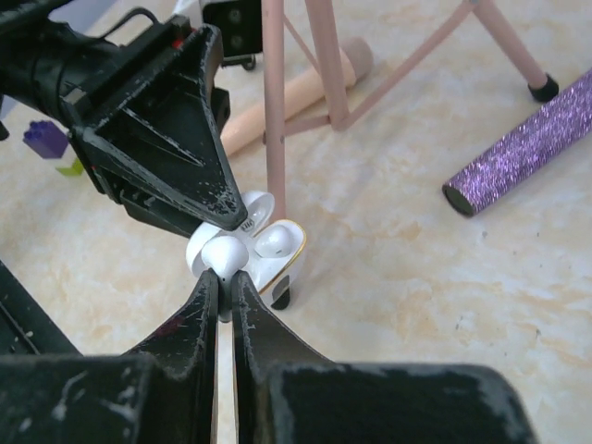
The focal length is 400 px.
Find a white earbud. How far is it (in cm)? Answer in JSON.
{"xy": [223, 253], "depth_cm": 14.1}
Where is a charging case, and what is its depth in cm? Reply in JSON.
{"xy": [272, 272], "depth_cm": 18.2}
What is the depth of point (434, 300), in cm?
32.3
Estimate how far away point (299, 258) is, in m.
0.192
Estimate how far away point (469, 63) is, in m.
0.419
